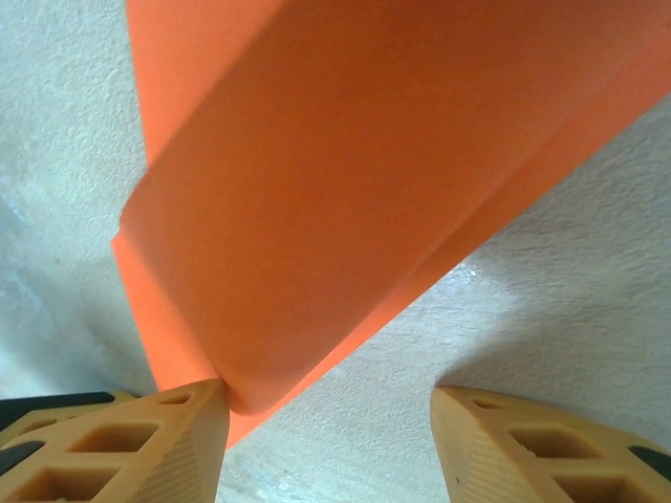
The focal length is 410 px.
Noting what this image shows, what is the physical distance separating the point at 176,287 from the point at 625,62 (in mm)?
96

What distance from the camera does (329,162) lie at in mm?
66

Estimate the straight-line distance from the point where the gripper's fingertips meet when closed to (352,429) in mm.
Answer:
23

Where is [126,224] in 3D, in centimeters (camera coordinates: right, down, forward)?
(-5.1, -0.6, 10.1)

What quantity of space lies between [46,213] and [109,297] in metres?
0.029

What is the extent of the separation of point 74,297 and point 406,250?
118mm

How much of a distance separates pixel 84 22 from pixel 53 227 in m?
0.065

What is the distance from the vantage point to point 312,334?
0.295 feet

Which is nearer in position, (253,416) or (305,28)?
(305,28)

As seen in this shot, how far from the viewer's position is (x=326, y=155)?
0.214 ft

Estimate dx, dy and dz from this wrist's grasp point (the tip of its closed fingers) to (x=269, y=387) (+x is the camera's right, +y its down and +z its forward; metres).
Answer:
(-0.017, 0.002, 0.014)

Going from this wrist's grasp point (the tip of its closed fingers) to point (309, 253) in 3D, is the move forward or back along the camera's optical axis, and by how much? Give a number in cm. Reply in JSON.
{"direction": "back", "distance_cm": 1.7}

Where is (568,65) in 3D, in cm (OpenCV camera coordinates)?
(2.7, -2.1, 4.7)

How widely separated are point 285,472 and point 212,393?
0.253 feet

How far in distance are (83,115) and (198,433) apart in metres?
0.070

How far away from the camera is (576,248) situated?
0.199 ft

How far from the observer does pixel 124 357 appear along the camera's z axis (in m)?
0.145

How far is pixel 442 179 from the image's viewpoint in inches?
2.37

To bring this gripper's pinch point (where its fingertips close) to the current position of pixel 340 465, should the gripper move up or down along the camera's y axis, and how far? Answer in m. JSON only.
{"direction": "down", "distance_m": 0.032}

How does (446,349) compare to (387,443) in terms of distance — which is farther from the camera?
(387,443)

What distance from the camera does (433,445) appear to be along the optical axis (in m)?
0.100

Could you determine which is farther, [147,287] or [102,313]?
[102,313]

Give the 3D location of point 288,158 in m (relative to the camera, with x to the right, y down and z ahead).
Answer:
(-0.007, -0.015, 0.068)

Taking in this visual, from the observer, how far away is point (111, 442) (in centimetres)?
7.2

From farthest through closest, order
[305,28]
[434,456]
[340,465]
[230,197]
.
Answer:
[340,465]
[434,456]
[230,197]
[305,28]

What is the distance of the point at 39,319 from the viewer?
0.518ft

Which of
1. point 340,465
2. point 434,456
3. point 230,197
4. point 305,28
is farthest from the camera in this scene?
point 340,465
